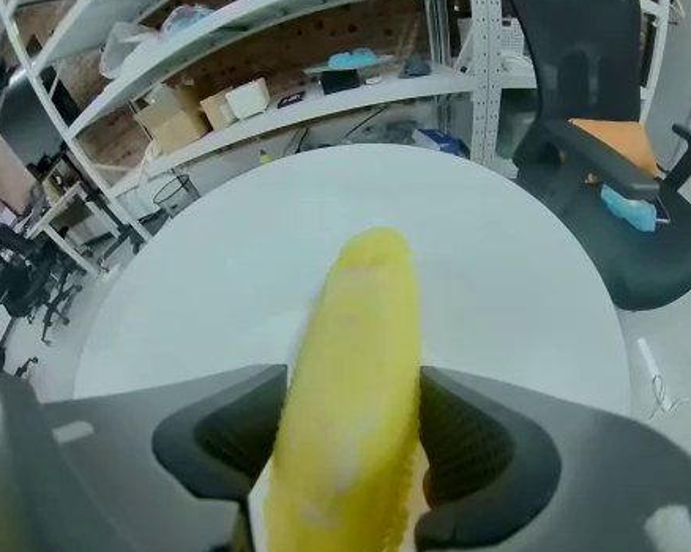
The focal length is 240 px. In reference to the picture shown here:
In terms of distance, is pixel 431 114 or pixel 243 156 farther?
pixel 243 156

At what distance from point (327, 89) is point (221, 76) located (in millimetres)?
878

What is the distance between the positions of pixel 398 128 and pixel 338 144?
0.355 metres

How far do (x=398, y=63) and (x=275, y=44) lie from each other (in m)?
0.683

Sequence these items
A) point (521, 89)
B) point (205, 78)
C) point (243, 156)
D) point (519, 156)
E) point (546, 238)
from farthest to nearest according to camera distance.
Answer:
1. point (243, 156)
2. point (205, 78)
3. point (521, 89)
4. point (519, 156)
5. point (546, 238)

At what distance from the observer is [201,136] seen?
2.785 ft

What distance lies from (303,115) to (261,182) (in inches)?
24.05

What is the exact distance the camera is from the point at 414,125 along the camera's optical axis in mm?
1135

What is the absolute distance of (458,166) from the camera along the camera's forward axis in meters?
0.224

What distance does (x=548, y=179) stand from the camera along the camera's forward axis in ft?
1.468

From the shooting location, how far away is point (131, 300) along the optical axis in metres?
0.243

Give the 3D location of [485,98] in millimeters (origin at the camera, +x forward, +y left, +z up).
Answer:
(634, -502, 627)

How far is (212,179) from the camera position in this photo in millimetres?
1464

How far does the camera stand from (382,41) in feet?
2.910

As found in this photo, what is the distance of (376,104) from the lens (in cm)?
111.1

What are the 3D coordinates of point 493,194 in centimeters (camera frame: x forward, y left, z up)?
(18.9, -13.7, 7.3)

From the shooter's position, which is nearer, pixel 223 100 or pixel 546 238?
pixel 546 238

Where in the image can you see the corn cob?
(347, 404)
